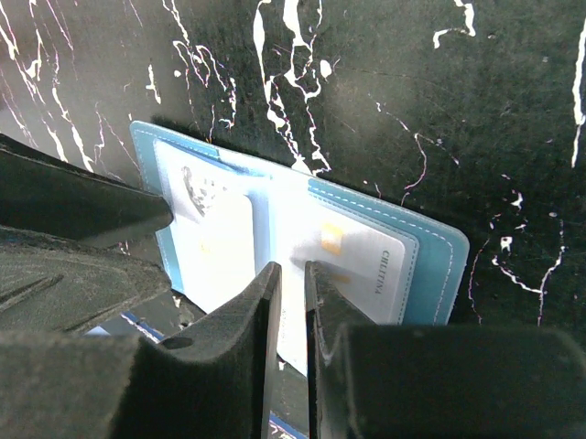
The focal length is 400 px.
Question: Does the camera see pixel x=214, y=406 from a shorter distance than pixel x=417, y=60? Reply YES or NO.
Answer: YES.

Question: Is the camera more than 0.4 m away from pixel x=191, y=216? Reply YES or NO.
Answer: NO.

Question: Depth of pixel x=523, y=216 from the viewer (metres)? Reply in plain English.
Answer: 0.102 m or so.

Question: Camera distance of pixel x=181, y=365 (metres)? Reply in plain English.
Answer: 0.044 m or so.

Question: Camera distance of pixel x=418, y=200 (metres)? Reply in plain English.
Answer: Approximately 0.120 m.

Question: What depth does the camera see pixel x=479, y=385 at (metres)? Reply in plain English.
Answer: Its depth is about 0.030 m.

